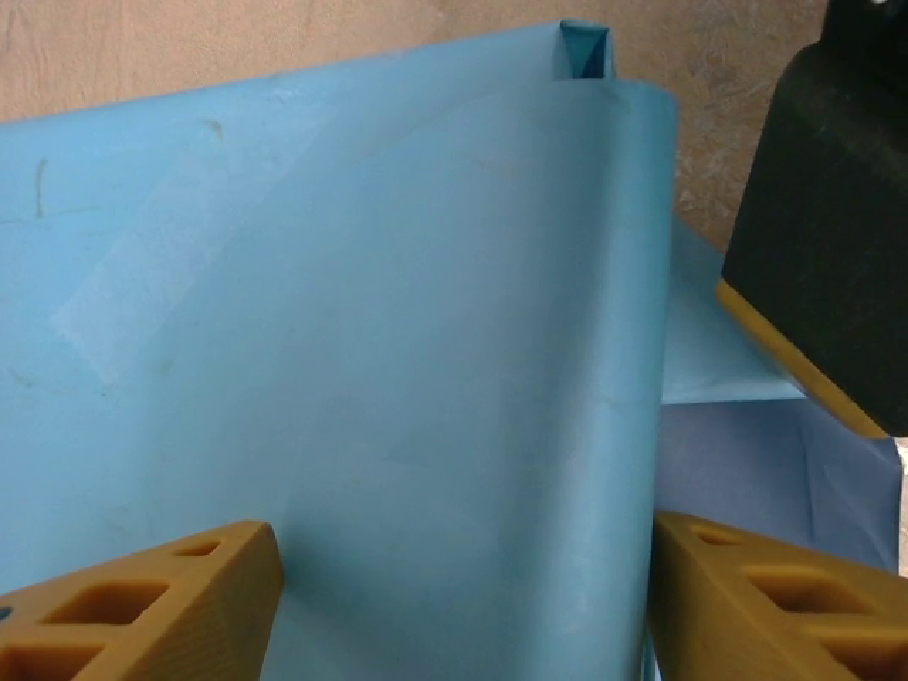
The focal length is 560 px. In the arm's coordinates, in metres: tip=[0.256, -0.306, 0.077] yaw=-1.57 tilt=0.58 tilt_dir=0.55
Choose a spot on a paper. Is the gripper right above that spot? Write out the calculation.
Paper: at (397, 383)
Spot straight below the gripper: (453, 538)
Error right in the picture ≈ -0.008 m
Error up in the picture ≈ 0.027 m
Picture right, in the arm's axes = (cos(yaw), sin(yaw)) = (cos(-1.57), sin(-1.57)) = (0.001, -1.000)
Picture up, in the arm's axes = (-sin(yaw), cos(yaw)) = (1.000, 0.001)
Move = error right × picture right + error up × picture up = -0.008 × (0.001, -1.000) + 0.027 × (1.000, 0.001) = (0.027, 0.008) m
Goal = tip + move = (0.256, -0.306) + (0.027, 0.008) = (0.283, -0.298) m
Length of the move = √(0.027² + 0.008²) = 0.028 m
Lined up (within 0.02 m)? 0.028 ≥ 0.02, so no
